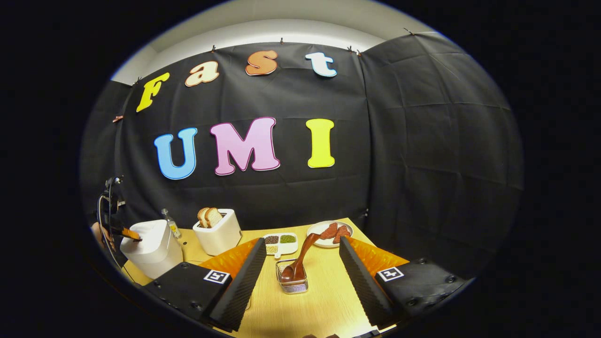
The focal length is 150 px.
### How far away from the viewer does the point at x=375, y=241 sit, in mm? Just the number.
919

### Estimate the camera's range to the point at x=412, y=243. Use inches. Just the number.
25.1

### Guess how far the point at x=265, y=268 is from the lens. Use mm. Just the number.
419

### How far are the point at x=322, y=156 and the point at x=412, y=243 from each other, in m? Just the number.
0.865

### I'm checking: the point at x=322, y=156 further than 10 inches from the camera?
Yes

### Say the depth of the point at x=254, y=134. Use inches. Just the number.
29.8

